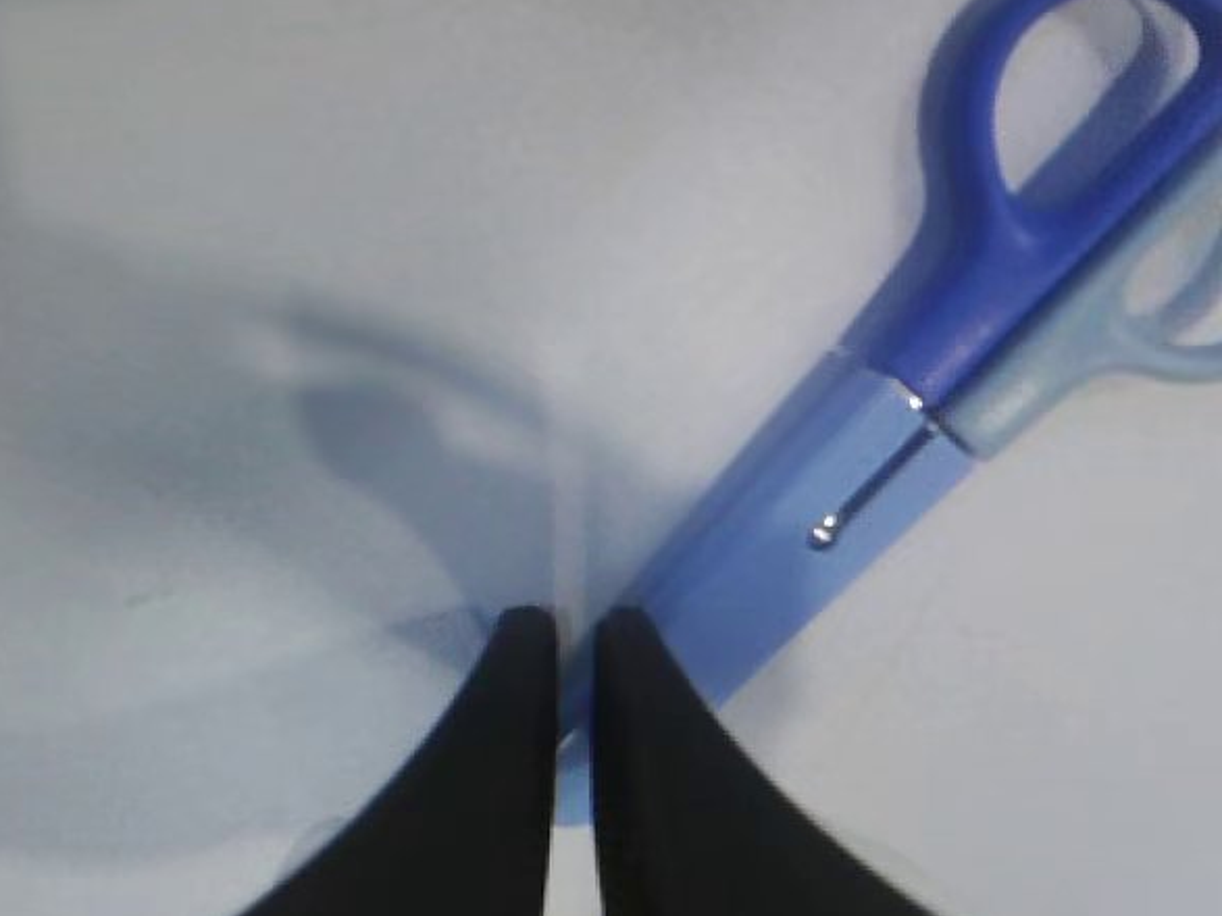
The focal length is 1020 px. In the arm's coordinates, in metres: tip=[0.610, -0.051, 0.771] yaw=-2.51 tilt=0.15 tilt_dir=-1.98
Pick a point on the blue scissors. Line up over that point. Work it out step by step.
Blue scissors: pixel (1016, 319)
Where the gripper would land: (567, 652)
Gap right in the image: about 0.052 m
Gap up in the image: about 0.041 m
Image right, in the arm's axes = (cos(yaw), sin(yaw)) = (cos(-2.51), sin(-2.51)) = (-0.807, -0.590)
Image up, in the arm's axes = (-sin(yaw), cos(yaw)) = (0.590, -0.807)
Move = gap right * image right + gap up * image up = 0.052 * (-0.807, -0.590) + 0.041 * (0.590, -0.807) = (-0.018, -0.064) m
Goal = tip + move = (0.610, -0.051) + (-0.018, -0.064) = (0.592, -0.115) m
Length of the move = sqrt((-0.018)^2 + (-0.064)^2) = 0.066 m
Lined up before the move (within 0.02 m)? 0.066 >= 0.02, so no
